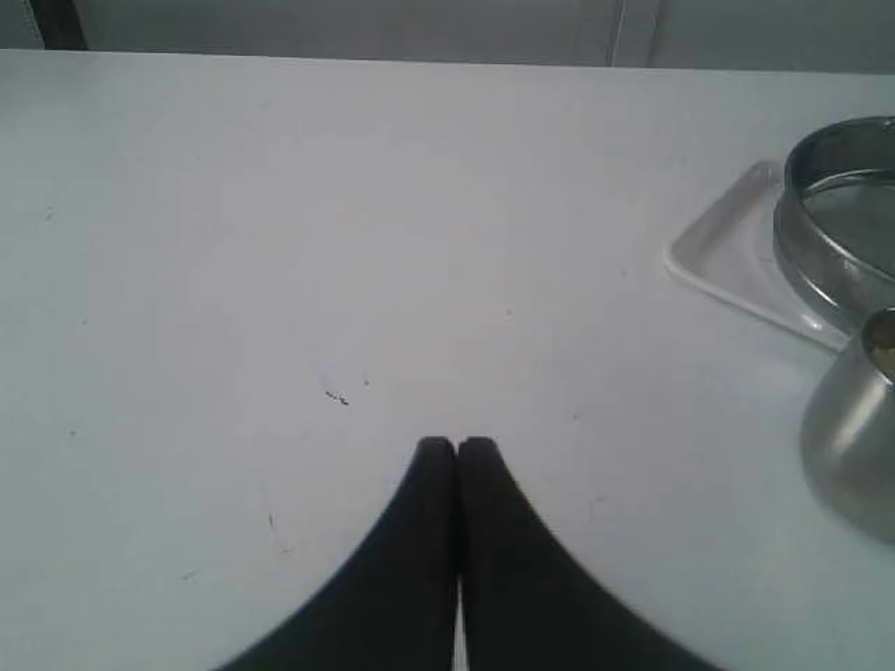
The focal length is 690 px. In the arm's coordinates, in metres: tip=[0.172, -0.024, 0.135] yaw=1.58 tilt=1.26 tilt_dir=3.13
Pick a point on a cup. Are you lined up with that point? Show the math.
Cup: pixel (853, 432)
Going straight down, the gripper lands: below the picture
Error right in the picture ≈ 0.168 m
Error up in the picture ≈ 0.110 m
Picture right, in the arm's axes = (cos(yaw), sin(yaw)) = (cos(1.58), sin(1.58)) = (-0.009, 1.000)
Picture up, in the arm's axes = (-sin(yaw), cos(yaw)) = (-1.000, -0.009)
Move = error right · picture right + error up · picture up = 0.168 · (-0.009, 1.000) + 0.110 · (-1.000, -0.009) = (-0.112, 0.167) m
Target = tip + move = (0.172, -0.024) + (-0.112, 0.167) = (0.060, 0.143) m
Length of the move = √((-0.112)² + 0.167²) = 0.201 m
Lined up (within 0.02 m)? 0.201 ≥ 0.02, so no
